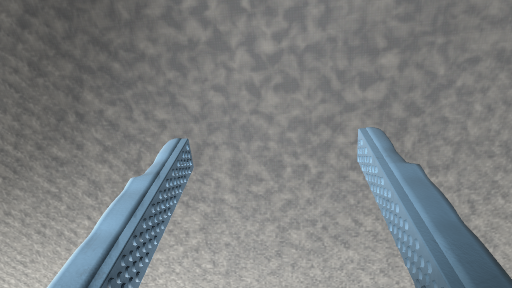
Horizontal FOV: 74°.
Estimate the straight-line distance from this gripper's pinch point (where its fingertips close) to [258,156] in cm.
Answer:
95.4

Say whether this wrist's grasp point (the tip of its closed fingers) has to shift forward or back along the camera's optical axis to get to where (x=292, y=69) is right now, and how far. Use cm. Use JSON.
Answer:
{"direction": "forward", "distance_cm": 83.0}

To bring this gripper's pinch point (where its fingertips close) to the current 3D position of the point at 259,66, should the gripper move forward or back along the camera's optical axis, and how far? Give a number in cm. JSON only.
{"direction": "forward", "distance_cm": 83.1}

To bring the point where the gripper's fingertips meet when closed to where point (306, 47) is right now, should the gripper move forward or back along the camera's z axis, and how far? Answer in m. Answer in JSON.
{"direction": "forward", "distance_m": 0.802}

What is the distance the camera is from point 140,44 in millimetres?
992

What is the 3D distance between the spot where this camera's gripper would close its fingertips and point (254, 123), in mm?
908

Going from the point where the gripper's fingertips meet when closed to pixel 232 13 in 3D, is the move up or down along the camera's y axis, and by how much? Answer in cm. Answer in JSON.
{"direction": "up", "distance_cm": 36.2}

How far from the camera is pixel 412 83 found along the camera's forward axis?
3.265 feet

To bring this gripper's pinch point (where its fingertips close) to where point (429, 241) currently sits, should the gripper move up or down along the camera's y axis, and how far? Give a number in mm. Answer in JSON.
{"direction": "down", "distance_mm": 23}

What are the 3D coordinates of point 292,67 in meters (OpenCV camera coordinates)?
(0.106, -0.222, 0.995)

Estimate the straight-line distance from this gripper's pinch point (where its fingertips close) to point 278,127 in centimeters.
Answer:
91.1

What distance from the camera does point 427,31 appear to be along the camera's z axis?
934mm

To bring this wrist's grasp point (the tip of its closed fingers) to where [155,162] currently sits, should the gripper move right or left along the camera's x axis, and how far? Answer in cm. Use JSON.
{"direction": "left", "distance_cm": 5.1}

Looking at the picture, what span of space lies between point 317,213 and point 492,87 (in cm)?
65.4

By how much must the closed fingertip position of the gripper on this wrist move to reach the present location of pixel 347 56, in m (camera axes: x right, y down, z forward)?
(0.252, -0.251, 0.806)

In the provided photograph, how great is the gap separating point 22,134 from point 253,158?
2.527ft

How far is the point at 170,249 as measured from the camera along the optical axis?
130.6 centimetres

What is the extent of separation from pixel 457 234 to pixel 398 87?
3.284 feet

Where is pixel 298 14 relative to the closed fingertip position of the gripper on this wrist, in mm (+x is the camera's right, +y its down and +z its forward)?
(108, -356, 767)

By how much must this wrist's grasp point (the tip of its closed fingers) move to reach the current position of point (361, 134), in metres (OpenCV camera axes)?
(0.039, -0.007, -0.013)
